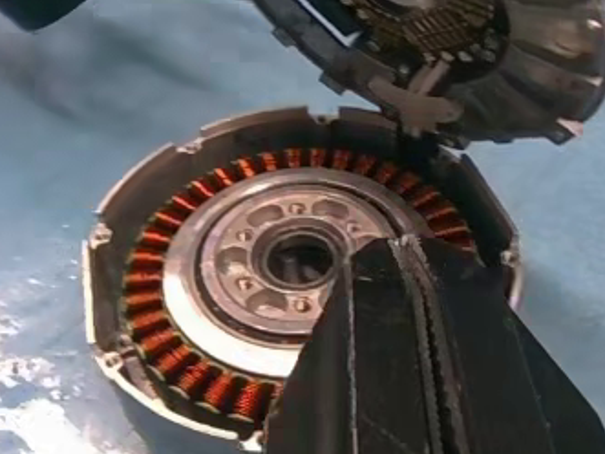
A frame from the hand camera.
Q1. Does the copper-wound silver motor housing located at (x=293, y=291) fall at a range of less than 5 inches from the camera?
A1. no

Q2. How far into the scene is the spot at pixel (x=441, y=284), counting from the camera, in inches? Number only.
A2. 3.3

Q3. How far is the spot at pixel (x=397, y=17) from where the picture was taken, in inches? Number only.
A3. 6.0

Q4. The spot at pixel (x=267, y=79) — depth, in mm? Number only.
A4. 256

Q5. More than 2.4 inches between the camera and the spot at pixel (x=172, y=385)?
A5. yes

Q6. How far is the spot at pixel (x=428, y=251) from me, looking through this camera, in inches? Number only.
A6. 3.6

